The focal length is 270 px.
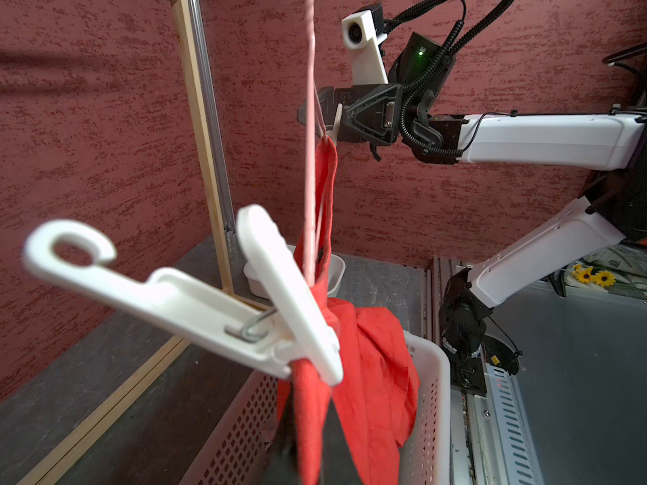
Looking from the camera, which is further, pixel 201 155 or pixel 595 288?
pixel 595 288

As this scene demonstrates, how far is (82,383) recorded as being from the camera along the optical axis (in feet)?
1.587

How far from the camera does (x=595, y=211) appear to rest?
360 mm

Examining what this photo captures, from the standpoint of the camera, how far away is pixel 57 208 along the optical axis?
0.499m

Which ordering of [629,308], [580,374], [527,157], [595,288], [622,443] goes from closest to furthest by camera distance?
[527,157]
[622,443]
[580,374]
[629,308]
[595,288]

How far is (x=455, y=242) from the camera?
0.816m

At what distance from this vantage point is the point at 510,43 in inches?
23.04

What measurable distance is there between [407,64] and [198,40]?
0.658 m

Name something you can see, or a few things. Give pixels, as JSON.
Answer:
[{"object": "white clothespin", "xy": [183, 302]}]

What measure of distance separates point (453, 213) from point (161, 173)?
31.87 inches

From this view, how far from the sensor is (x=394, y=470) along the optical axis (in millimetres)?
351

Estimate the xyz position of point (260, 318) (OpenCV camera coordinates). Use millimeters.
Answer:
(-16, 18, 68)

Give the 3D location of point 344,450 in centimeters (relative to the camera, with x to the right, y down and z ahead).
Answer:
(0.5, 4.7, 6.6)

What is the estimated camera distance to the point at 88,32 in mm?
501

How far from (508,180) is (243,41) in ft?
2.545

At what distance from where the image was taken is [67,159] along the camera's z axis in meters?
0.500

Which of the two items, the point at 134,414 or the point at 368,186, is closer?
the point at 134,414

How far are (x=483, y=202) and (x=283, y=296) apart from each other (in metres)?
0.817
